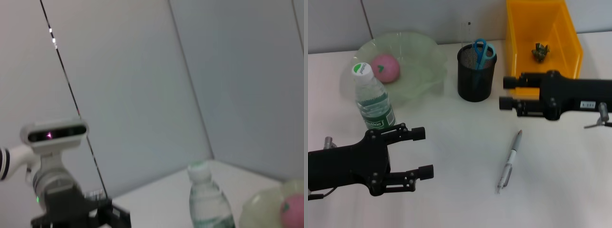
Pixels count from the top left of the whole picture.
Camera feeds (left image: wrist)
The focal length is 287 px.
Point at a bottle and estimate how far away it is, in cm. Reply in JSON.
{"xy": [207, 200], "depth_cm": 40.2}
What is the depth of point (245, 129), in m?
0.74
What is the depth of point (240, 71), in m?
0.68
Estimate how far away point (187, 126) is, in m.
0.92
